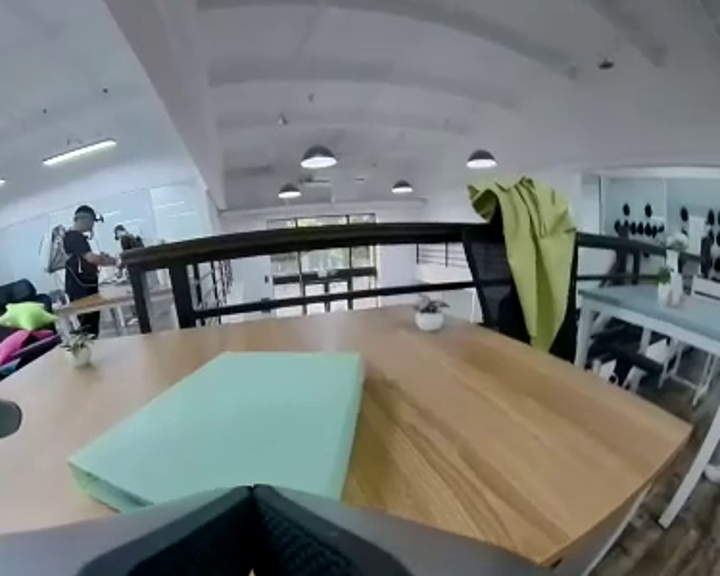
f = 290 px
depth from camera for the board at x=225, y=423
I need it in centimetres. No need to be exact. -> 23
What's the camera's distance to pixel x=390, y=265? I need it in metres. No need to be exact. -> 8.57
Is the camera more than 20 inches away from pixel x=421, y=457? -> No.
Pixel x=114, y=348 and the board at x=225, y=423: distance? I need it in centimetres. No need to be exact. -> 60
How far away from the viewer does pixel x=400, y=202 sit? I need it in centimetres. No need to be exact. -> 828
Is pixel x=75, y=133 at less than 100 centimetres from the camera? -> No.
